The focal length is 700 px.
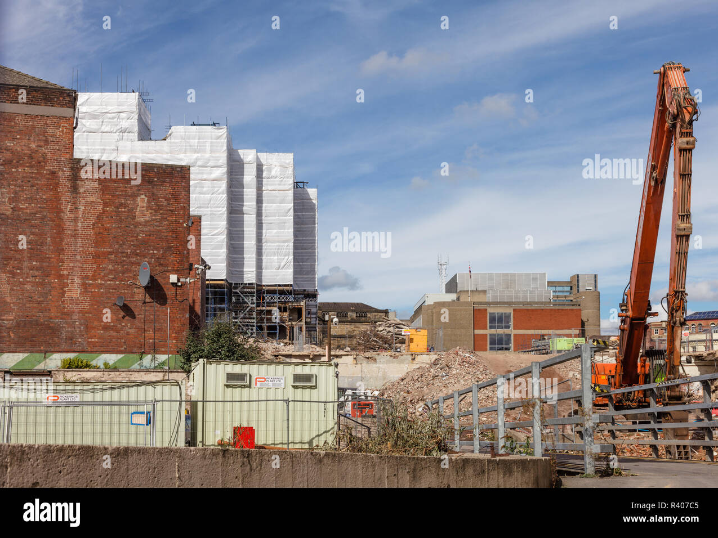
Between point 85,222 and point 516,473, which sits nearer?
point 516,473

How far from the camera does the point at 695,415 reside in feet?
85.4

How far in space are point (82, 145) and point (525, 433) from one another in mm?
50040

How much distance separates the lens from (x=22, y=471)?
513 centimetres

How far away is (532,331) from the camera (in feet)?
253

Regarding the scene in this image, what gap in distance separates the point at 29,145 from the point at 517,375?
2654 centimetres

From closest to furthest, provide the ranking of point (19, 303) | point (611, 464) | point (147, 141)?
1. point (611, 464)
2. point (19, 303)
3. point (147, 141)

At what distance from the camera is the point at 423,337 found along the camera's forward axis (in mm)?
56673

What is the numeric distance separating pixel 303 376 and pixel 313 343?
47545mm

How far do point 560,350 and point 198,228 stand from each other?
32.1 meters

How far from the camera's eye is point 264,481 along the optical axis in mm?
6409

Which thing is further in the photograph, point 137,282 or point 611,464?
point 137,282

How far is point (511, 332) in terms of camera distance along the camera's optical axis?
78014 millimetres

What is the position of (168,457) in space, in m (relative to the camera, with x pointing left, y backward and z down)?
(1.62, -5.91, 1.60)

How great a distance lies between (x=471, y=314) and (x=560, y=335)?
994 centimetres

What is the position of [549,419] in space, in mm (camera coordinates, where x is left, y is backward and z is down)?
(-2534, -9251, 2006)

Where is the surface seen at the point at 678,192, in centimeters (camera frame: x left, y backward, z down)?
(-828, -1801, -198)

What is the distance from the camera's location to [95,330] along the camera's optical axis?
3035cm

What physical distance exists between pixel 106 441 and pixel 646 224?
16.0m

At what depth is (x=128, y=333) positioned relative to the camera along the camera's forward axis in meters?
30.7

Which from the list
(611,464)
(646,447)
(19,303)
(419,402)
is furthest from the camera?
(419,402)

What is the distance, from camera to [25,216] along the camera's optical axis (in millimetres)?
29556
